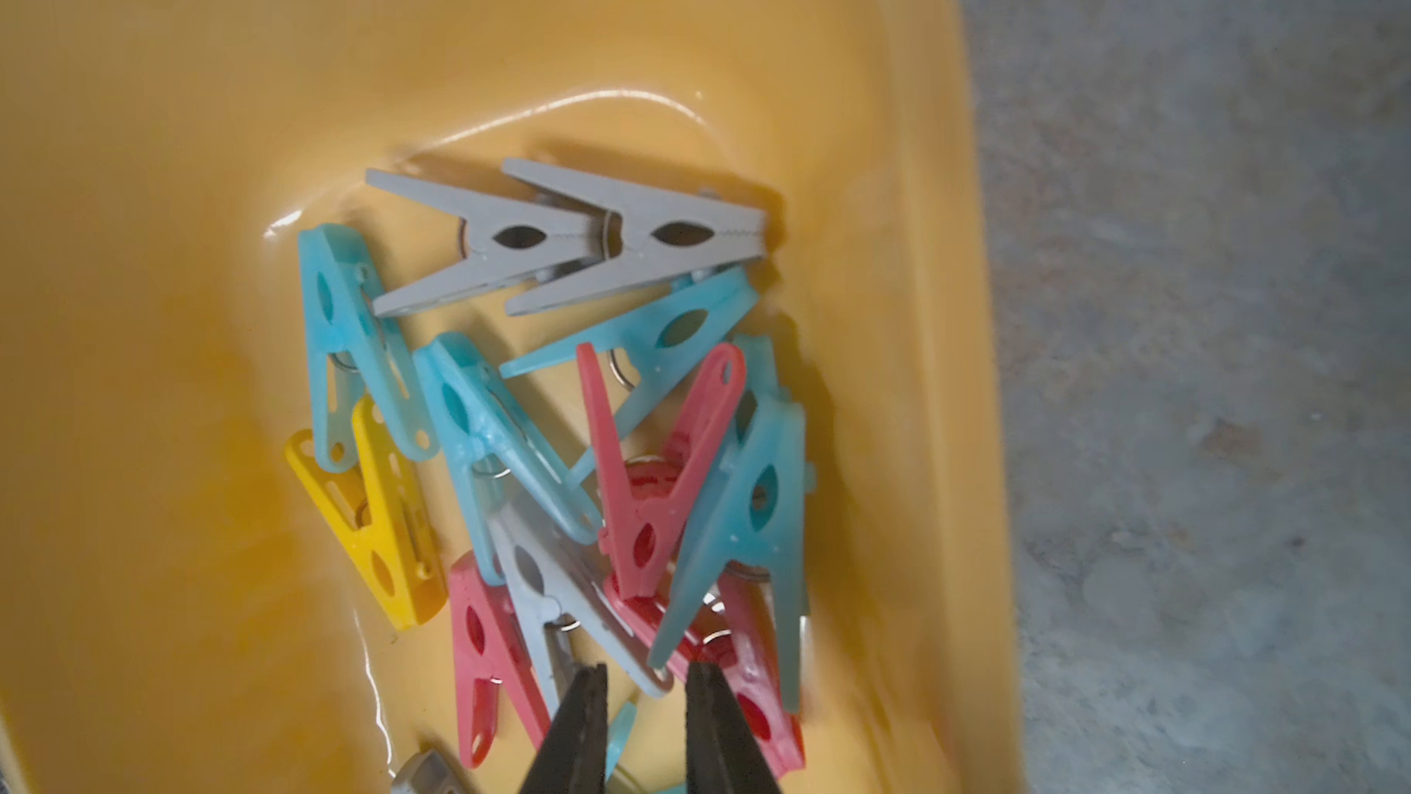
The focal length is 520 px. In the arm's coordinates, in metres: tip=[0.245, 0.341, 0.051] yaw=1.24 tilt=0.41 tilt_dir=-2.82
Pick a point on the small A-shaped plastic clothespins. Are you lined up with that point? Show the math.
Small A-shaped plastic clothespins: at (649, 491)
Going straight down, the gripper lands at: (659, 659)
Gap right in the picture ≈ -0.004 m
Gap up in the picture ≈ 0.029 m
Picture right, in the arm's axes = (cos(yaw), sin(yaw)) = (cos(1.24), sin(1.24)) = (0.325, 0.946)
Picture up, in the arm's axes = (-sin(yaw), cos(yaw)) = (-0.946, 0.325)
Move = gap right × picture right + gap up × picture up = -0.004 × (0.325, 0.946) + 0.029 × (-0.946, 0.325) = (-0.029, 0.006) m
Goal = tip + move = (0.245, 0.341) + (-0.029, 0.006) = (0.216, 0.347) m
Distance to move = √((-0.029)² + 0.006²) = 0.030 m
Lined up (within 0.02 m)? 0.030 ≥ 0.02, so no
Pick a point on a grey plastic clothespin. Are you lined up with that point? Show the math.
Grey plastic clothespin: at (562, 607)
Going straight down, the gripper lands at: (659, 659)
Gap right in the picture ≈ -0.026 m
Gap up in the picture ≈ 0.001 m
Picture right, in the arm's axes = (cos(yaw), sin(yaw)) = (cos(1.24), sin(1.24)) = (0.325, 0.946)
Picture up, in the arm's axes = (-sin(yaw), cos(yaw)) = (-0.946, 0.325)
Move = gap right × picture right + gap up × picture up = -0.026 × (0.325, 0.946) + 0.001 × (-0.946, 0.325) = (-0.009, -0.024) m
Goal = tip + move = (0.245, 0.341) + (-0.009, -0.024) = (0.236, 0.317) m
Distance to move = √((-0.009)² + (-0.024)²) = 0.026 m
Lined up (within 0.02 m)? 0.026 ≥ 0.02, so no
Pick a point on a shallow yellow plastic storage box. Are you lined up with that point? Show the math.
Shallow yellow plastic storage box: at (166, 218)
Going straight down, the gripper lands at: (659, 659)
Gap right in the picture ≈ -0.110 m
Gap up in the picture ≈ 0.082 m
Picture right, in the arm's axes = (cos(yaw), sin(yaw)) = (cos(1.24), sin(1.24)) = (0.325, 0.946)
Picture up, in the arm's axes = (-sin(yaw), cos(yaw)) = (-0.946, 0.325)
Move = gap right × picture right + gap up × picture up = -0.110 × (0.325, 0.946) + 0.082 × (-0.946, 0.325) = (-0.113, -0.077) m
Goal = tip + move = (0.245, 0.341) + (-0.113, -0.077) = (0.132, 0.264) m
Distance to move = √((-0.113)² + (-0.077)²) = 0.137 m
Lined up (within 0.02 m)? 0.137 ≥ 0.02, so no
